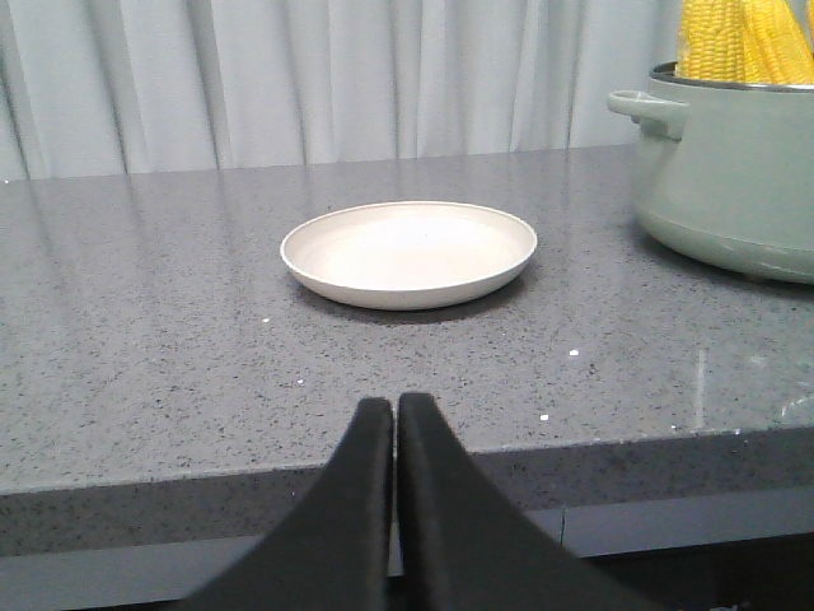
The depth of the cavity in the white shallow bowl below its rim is 2.3 cm.
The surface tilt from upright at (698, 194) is 3 deg.
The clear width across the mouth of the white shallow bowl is 18.9 cm.
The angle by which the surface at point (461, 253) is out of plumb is 87 deg.
